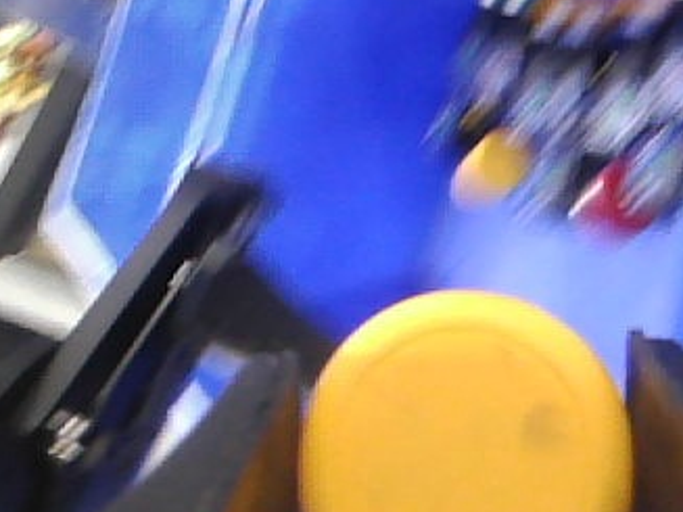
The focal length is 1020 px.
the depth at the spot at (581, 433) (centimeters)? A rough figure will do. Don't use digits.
ten centimetres
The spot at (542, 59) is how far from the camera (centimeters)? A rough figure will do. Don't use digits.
fifty-three centimetres
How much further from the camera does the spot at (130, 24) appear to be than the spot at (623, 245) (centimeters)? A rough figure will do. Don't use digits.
forty-four centimetres
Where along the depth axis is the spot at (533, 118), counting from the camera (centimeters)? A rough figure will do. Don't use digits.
fifty-three centimetres
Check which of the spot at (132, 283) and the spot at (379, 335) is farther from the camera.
the spot at (132, 283)
